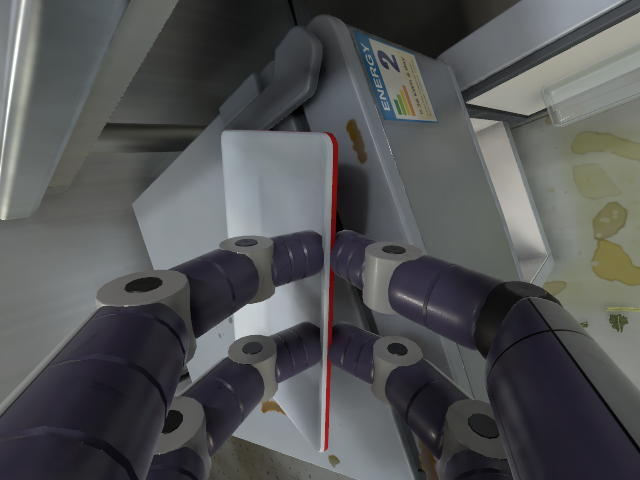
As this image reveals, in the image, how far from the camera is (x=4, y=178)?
28.7 cm

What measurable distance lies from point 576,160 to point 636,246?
0.19m

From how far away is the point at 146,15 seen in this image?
18.3 centimetres

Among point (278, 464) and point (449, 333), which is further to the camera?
point (278, 464)

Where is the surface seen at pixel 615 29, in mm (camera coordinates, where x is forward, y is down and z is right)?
(310, -194, 273)

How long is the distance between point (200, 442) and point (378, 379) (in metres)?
0.09

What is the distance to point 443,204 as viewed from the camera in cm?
25.1

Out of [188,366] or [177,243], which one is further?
[188,366]

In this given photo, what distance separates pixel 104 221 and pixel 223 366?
0.43m

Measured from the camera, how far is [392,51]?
0.25 meters

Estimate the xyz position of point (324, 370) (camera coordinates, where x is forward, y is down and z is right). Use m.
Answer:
(0.197, 0.077, 0.003)

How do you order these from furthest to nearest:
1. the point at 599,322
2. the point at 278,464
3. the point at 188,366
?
1. the point at 278,464
2. the point at 599,322
3. the point at 188,366

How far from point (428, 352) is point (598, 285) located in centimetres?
67.7

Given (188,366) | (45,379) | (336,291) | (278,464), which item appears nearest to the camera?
(45,379)

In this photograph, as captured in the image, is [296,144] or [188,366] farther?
[188,366]

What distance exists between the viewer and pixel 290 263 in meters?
0.16

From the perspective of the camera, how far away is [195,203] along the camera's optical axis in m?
0.36

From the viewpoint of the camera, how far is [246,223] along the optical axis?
0.28 meters

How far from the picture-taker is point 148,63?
0.58m

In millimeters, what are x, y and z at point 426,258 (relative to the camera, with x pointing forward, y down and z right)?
(139, 8, 44)

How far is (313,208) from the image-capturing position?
0.686 ft

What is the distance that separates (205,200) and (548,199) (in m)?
0.69

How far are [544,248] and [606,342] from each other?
0.24m
